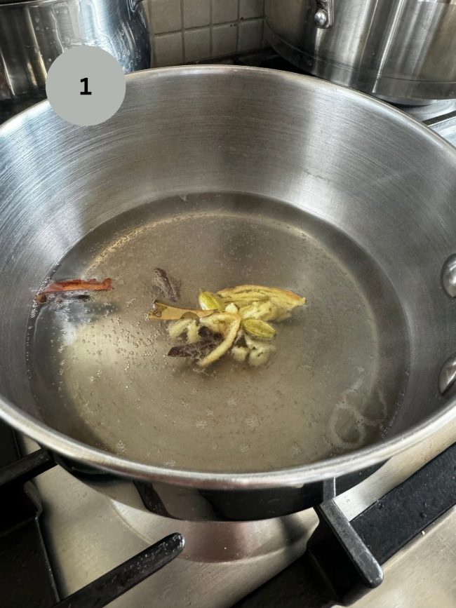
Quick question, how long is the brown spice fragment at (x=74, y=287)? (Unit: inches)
1.3 in.
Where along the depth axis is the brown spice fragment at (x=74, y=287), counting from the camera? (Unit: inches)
11.2 in.
